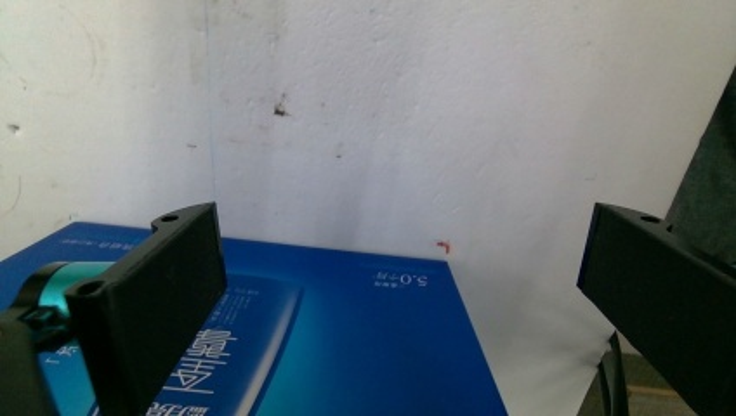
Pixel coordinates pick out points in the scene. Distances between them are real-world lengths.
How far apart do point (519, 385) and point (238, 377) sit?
9.86 inches

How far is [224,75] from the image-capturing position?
21.0 centimetres

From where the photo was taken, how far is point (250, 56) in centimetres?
20.7

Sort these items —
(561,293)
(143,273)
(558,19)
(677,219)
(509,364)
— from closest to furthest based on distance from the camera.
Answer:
(143,273)
(558,19)
(561,293)
(509,364)
(677,219)

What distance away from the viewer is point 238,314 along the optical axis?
7.09 inches

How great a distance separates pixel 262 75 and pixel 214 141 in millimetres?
49

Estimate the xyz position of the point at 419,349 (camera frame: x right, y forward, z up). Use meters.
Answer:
(0.024, 0.175, -0.066)

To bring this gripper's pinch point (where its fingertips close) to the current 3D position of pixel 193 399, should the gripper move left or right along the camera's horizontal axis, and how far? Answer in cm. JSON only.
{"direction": "left", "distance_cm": 7.3}

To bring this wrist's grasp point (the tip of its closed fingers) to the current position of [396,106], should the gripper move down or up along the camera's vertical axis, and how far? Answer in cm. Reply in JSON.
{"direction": "up", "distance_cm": 6.7}

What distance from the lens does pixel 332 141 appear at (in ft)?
0.741

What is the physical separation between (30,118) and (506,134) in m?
0.279

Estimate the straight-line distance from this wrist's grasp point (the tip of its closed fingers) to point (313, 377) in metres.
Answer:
0.079

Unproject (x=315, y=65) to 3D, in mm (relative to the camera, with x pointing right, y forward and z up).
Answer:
(-30, 210, 80)

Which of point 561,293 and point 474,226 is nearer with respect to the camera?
point 474,226

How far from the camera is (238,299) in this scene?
0.190 metres

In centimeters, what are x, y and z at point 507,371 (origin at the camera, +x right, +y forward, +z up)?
(11.2, 30.1, -13.2)

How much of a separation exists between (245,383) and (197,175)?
0.137 metres

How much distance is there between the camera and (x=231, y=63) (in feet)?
0.682

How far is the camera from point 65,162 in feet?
0.743

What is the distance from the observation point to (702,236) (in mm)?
338

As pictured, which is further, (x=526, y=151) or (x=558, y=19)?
(x=526, y=151)

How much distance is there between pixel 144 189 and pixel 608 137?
289mm

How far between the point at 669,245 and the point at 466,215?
0.572 ft

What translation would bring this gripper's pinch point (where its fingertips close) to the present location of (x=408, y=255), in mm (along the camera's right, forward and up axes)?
(18, 144, -25)

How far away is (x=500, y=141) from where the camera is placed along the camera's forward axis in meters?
0.229

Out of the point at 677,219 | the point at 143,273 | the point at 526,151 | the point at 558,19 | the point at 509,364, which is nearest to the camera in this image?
the point at 143,273

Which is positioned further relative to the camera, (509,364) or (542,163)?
(509,364)
